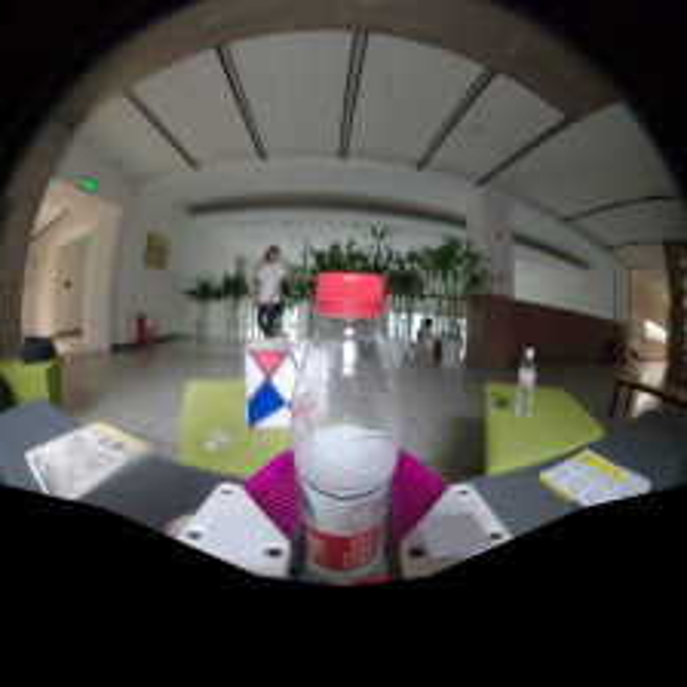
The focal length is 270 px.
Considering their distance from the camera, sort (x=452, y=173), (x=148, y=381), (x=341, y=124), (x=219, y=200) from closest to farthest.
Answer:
(x=148, y=381), (x=341, y=124), (x=452, y=173), (x=219, y=200)

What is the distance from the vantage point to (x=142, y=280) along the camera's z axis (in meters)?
3.889

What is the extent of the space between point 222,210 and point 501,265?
5760 mm

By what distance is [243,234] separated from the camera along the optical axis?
691.3 cm

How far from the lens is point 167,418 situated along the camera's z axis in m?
1.449

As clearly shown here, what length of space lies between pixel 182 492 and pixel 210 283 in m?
6.357

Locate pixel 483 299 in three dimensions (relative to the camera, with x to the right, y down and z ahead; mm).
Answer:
(2228, -699, 3856)

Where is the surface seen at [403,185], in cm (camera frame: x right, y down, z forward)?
(104.1, -275.4, 404.6)

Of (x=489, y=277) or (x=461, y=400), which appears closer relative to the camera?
(x=461, y=400)

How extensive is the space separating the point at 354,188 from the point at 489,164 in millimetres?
2488

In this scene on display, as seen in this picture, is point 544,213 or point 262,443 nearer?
point 262,443

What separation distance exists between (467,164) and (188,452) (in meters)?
4.403

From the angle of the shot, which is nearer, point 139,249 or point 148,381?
point 148,381

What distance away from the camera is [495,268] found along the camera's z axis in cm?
371.0

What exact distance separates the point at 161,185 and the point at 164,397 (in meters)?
4.111

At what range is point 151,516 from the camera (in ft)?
0.824

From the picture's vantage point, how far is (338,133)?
2687 millimetres

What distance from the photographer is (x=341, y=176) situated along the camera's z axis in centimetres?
389.2

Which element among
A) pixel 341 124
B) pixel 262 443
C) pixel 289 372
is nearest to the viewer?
pixel 262 443

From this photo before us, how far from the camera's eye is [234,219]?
571.7cm

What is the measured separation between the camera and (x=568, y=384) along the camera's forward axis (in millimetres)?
2672

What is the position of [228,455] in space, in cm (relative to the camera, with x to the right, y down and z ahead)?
(-24.3, 23.7, 49.1)

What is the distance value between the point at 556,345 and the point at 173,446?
19.739 ft
